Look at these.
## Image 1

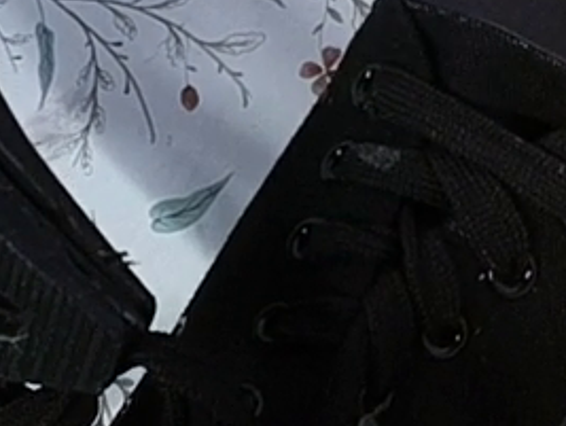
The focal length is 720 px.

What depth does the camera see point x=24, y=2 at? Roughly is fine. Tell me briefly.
25 cm, roughly.
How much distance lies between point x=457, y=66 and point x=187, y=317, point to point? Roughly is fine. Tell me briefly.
Straight line: 7 cm.
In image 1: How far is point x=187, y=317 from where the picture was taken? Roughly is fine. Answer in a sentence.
The camera is 15 cm from point x=187, y=317.
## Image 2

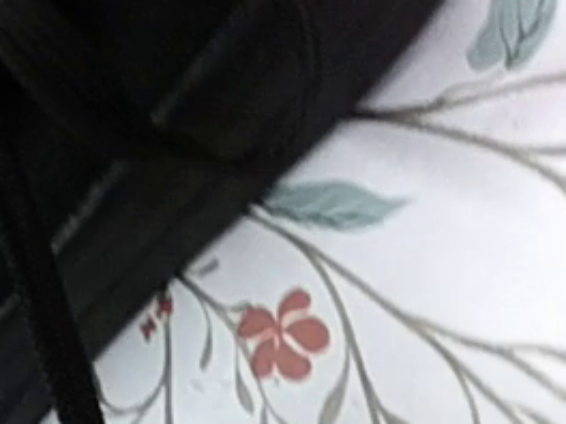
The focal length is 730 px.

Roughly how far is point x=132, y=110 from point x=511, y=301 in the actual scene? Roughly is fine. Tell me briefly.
About 6 cm.
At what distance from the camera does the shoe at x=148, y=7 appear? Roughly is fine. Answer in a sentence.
It's about 10 cm away.
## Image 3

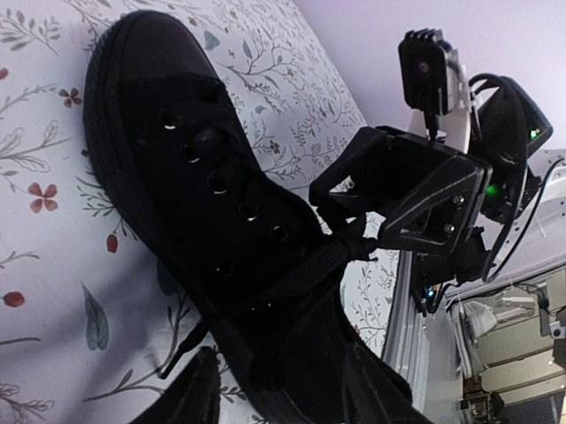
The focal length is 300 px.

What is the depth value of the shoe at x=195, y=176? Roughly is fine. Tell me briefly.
Depth: 12 cm.
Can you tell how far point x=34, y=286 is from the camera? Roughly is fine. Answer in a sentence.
That's 8 cm.
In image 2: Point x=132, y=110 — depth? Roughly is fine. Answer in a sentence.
I'd say 9 cm.
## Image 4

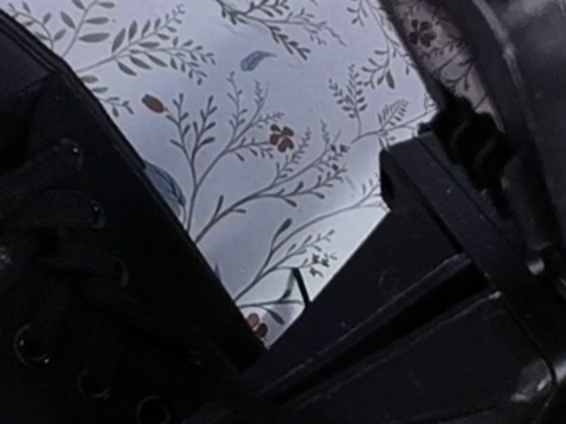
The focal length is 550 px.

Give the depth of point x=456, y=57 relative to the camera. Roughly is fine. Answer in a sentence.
It's 6 cm away.
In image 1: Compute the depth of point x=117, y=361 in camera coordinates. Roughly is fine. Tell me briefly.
10 cm.
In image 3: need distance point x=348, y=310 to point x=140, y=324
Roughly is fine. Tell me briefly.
20 cm or so.
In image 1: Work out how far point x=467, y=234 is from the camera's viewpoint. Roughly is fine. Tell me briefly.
Roughly 12 cm.
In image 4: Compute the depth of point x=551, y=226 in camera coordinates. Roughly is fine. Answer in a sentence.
It's 6 cm away.
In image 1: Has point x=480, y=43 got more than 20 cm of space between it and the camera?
no
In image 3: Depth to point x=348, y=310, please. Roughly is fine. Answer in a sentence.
It's roughly 26 cm from the lens.
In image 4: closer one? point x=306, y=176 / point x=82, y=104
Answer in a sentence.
The nearer one is point x=82, y=104.
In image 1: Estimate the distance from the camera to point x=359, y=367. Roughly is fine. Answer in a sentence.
The depth is 12 cm.
